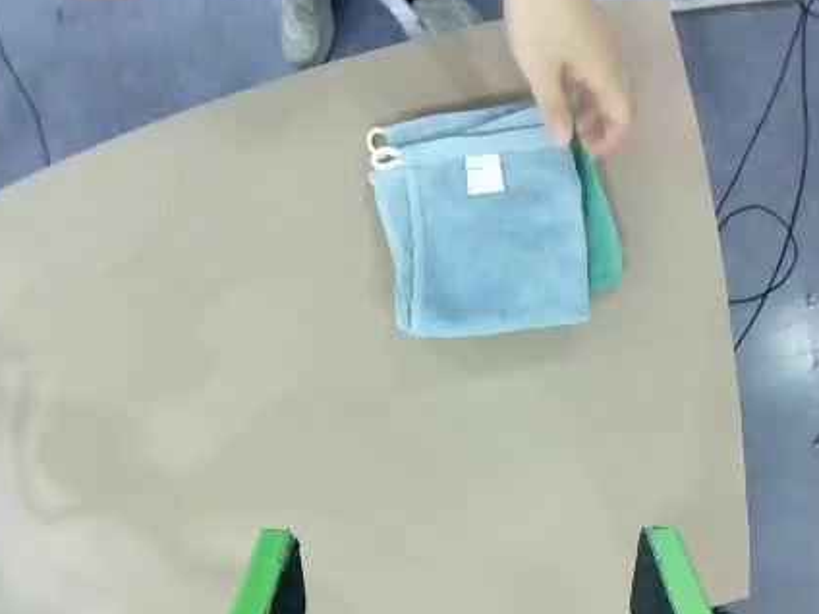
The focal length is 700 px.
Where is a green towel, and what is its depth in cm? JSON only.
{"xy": [597, 215], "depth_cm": 58.3}
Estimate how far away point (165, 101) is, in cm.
157.4
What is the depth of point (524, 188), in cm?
58.8
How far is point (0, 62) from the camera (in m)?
1.629
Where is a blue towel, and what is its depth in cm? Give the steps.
Position in the image: (478, 192)
Edge pixels: (387, 235), (580, 208)
Apparent size = √((580 - 387)² + (235 - 208)²) = 195 px
Physical size ≈ 17.3 cm
Depth = focal length × physical size / apparent size = 700 × 17.3 / 195 = 62.1 cm
